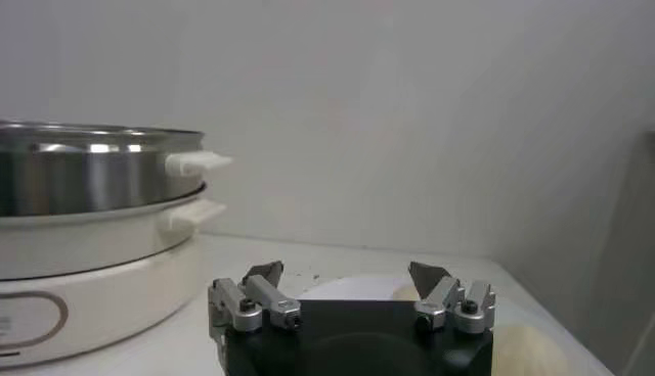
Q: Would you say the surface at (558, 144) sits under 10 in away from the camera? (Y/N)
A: N
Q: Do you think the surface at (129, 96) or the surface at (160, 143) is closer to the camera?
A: The surface at (160, 143)
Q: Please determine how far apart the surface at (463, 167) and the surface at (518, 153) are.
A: 3.9 in
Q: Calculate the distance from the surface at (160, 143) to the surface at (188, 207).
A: 3.1 in
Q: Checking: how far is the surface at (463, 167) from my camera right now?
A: 24.5 in
